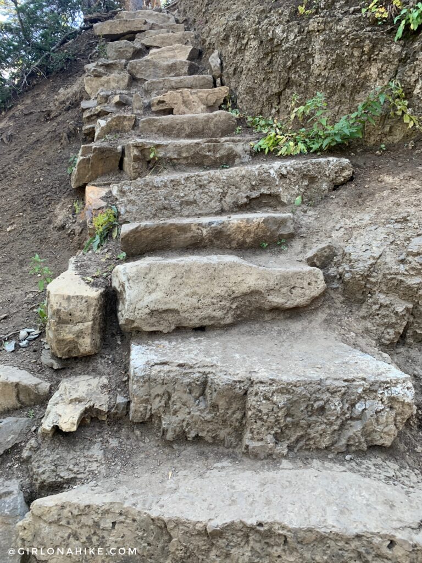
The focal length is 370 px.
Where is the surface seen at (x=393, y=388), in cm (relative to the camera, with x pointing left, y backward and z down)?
(-89, -178, 52)

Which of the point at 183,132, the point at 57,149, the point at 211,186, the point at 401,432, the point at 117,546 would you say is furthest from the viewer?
the point at 57,149

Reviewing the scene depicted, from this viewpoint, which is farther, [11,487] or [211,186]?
[211,186]

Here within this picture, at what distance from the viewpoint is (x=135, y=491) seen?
5.52 feet

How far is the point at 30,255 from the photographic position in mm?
3633

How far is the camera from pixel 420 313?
2.19 meters

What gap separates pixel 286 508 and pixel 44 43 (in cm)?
747

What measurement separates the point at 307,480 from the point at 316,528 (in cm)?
22

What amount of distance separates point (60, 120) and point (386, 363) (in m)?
5.27

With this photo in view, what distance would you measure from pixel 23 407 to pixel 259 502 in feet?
4.65

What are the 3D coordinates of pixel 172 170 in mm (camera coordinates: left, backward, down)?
(370, -3510, -1058)

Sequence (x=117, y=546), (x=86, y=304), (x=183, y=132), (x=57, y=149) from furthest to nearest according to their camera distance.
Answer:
(x=57, y=149) > (x=183, y=132) > (x=86, y=304) > (x=117, y=546)

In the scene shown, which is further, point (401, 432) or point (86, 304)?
point (86, 304)

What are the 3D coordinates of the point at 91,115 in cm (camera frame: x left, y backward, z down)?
(154, -473, -213)

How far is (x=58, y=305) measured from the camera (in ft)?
7.24

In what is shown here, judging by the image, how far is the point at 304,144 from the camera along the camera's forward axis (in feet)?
11.3

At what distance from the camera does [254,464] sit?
5.89 ft

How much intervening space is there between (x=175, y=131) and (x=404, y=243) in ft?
9.15

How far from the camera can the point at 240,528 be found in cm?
152

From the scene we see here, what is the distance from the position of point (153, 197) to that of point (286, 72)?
1977mm

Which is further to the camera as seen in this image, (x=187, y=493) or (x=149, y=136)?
(x=149, y=136)

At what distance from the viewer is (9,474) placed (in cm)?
188

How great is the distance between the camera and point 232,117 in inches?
161
